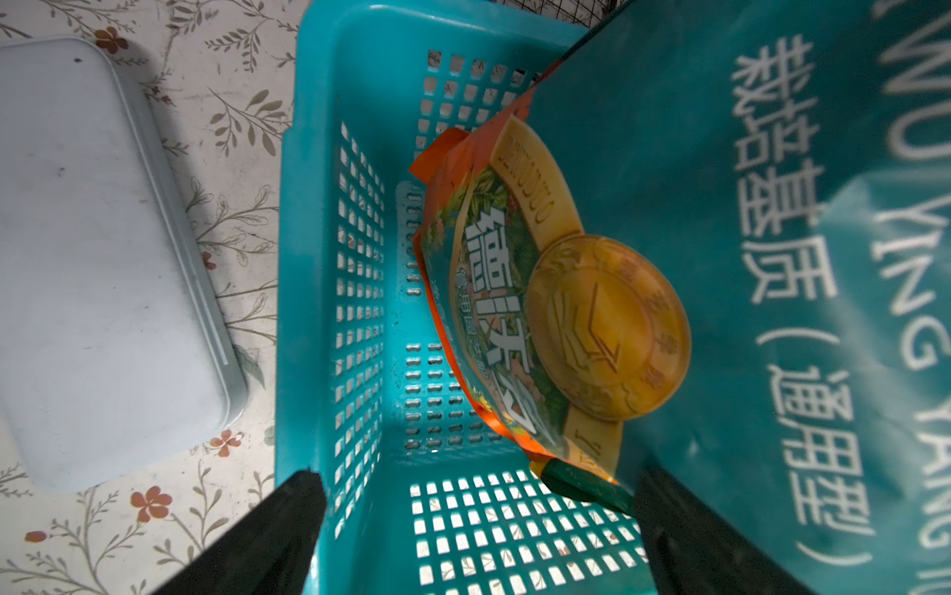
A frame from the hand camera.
**Question:** gap between jaw tips and the teal basket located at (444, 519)?
(A) 0.124 metres
(B) 0.059 metres
**Answer:** (A) 0.124 metres

